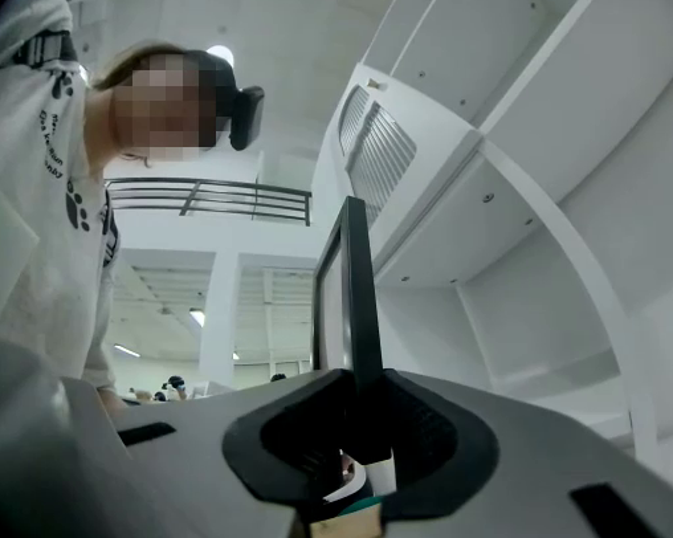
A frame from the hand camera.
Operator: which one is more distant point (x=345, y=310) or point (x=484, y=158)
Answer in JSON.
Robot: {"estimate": "point (x=484, y=158)"}
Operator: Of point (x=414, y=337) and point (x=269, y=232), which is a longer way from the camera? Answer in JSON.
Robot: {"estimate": "point (x=269, y=232)"}
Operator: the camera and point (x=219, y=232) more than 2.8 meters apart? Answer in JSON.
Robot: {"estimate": false}
